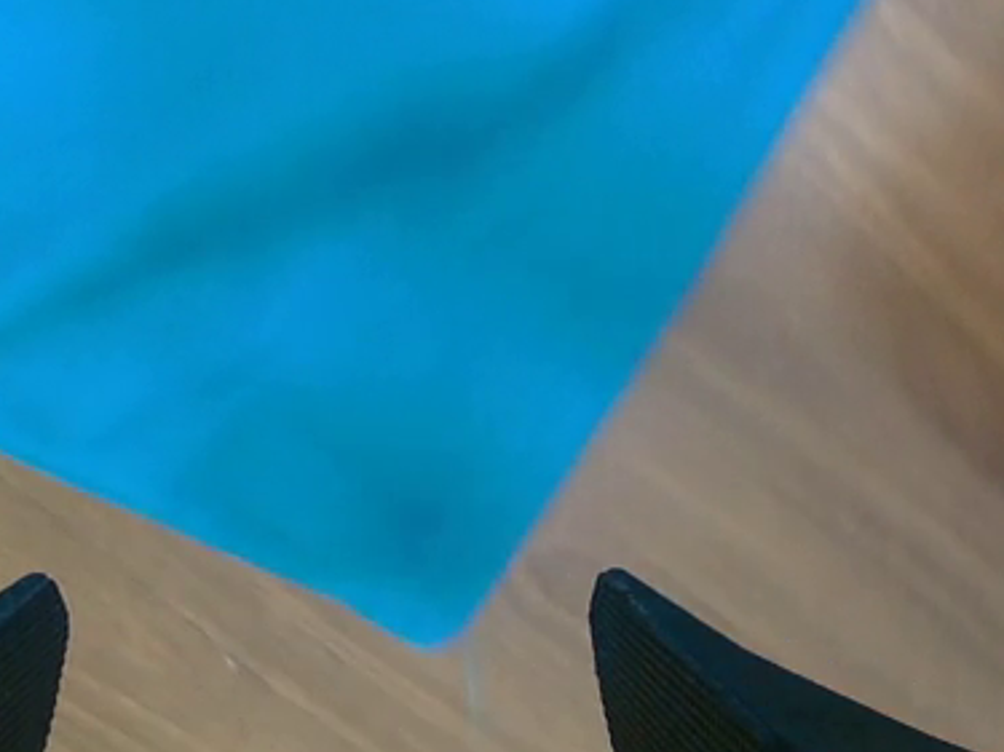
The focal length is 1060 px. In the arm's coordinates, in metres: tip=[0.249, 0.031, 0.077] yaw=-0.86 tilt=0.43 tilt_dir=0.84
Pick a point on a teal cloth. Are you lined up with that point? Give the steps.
Teal cloth: at (263, 167)
Going straight down, the gripper lands at: (350, 415)
Gap right in the image: about -0.015 m
Gap up in the image: about 0.049 m
Image right, in the arm's axes = (cos(yaw), sin(yaw)) = (cos(-0.86), sin(-0.86)) = (0.652, -0.758)
Image up, in the arm's axes = (-sin(yaw), cos(yaw)) = (0.758, 0.652)
Move = gap right * image right + gap up * image up = -0.015 * (0.652, -0.758) + 0.049 * (0.758, 0.652) = (0.027, 0.043) m
New position = tip + move = (0.249, 0.031) + (0.027, 0.043) = (0.276, 0.074) m
Length of the move = sqrt(0.027^2 + 0.043^2) = 0.051 m
Lined up (within 0.02 m)? 0.051 >= 0.02, so no
